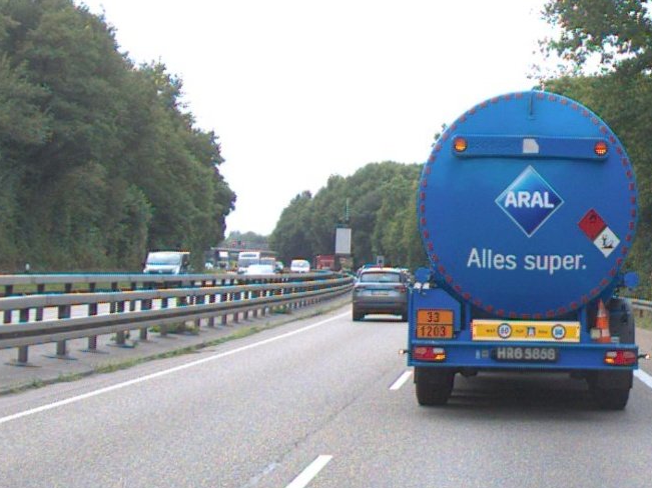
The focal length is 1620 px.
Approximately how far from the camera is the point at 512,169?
54.0 feet

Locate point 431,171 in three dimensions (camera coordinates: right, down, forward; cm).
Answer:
(109, -72, 1683)

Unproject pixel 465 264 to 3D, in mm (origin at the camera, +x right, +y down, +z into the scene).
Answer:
(1426, 197, 16666)

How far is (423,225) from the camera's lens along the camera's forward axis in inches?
662

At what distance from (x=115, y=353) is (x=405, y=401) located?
36.8ft

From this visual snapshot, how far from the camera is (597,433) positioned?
16.1 metres

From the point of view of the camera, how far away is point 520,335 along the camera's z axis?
16280mm

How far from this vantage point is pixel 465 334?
55.0ft

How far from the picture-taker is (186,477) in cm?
1229

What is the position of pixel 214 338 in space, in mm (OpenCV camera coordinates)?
(-2625, 2159, 39584)

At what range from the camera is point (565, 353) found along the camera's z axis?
16.1 m

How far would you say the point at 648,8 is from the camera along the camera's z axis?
5718 centimetres

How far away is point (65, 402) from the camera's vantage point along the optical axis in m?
20.3
